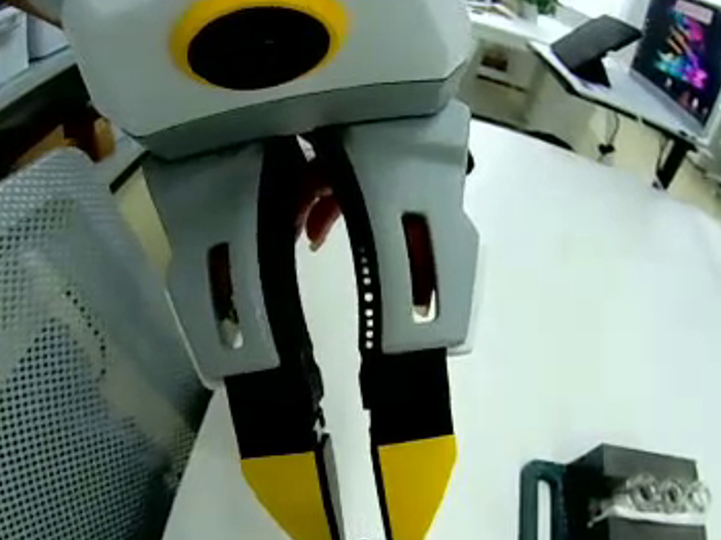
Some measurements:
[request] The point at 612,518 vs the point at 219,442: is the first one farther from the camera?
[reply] no
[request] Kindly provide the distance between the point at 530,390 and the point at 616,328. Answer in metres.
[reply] From the point at 530,390 to the point at 616,328 it is 0.12 m.
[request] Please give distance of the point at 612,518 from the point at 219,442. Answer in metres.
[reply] A straight line from the point at 612,518 to the point at 219,442 would be 0.21 m long.
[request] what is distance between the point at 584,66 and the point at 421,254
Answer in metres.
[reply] The 3D distance between the point at 584,66 and the point at 421,254 comes to 0.70 m.
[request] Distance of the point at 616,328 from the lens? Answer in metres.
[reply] The point at 616,328 sits 0.32 m from the camera.
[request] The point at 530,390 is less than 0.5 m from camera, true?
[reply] yes
